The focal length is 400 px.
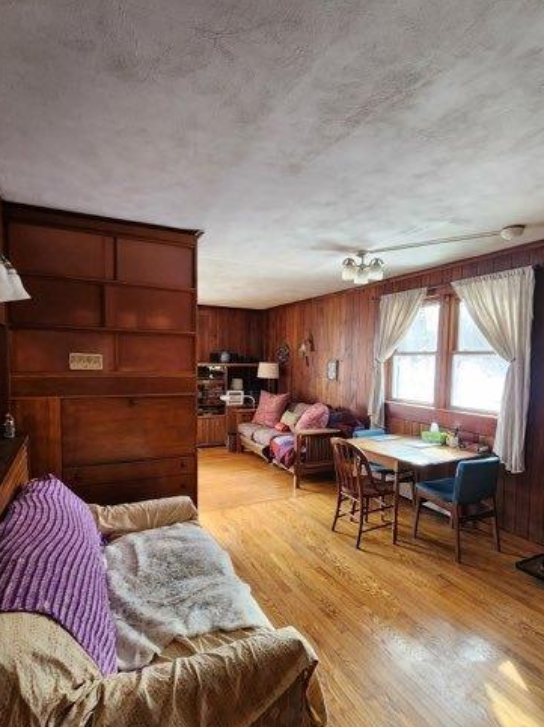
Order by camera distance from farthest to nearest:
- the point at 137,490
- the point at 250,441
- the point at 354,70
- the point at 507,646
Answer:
the point at 250,441 → the point at 137,490 → the point at 507,646 → the point at 354,70

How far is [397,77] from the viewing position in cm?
134

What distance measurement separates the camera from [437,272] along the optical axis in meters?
3.97

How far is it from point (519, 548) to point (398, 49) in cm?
340

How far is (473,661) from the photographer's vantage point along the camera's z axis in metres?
1.91

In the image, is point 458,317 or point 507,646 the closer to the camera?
point 507,646

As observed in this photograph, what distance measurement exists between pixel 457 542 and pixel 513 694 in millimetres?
1162

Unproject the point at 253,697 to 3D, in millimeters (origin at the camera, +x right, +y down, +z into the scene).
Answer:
(-49, 940, 1081)

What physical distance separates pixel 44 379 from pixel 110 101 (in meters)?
1.80

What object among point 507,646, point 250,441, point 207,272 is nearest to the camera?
point 507,646

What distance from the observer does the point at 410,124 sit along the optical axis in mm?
1607

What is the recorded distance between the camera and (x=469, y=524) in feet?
11.4

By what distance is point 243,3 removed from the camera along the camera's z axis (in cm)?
109

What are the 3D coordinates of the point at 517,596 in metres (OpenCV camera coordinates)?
(1.57, 1.49, 2.44)

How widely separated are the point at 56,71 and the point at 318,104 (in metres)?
0.88

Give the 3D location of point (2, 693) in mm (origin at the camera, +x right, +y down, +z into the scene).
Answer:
(-592, 727, 865)

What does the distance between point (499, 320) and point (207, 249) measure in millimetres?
2548

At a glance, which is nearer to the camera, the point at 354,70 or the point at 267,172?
the point at 354,70

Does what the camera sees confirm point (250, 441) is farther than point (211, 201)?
Yes

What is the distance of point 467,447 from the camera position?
11.5 ft

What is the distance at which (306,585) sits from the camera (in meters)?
2.58

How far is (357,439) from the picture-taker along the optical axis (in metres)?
3.91

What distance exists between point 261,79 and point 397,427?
12.4ft
